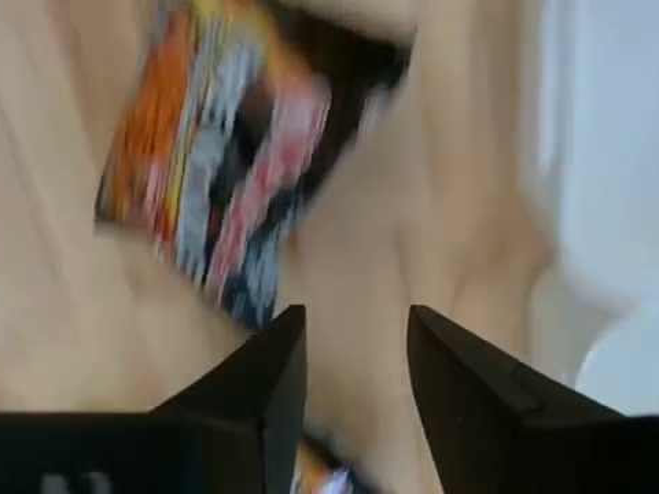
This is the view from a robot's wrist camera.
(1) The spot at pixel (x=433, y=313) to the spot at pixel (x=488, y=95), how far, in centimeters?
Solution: 14.3 centimeters
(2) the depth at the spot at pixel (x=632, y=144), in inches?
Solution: 7.9 inches
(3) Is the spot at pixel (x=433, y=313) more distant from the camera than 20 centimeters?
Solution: No
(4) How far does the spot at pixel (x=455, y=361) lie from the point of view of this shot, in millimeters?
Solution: 77 millimeters
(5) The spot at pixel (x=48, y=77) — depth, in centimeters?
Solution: 22.7 centimeters
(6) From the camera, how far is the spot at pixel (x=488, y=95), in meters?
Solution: 0.205 meters
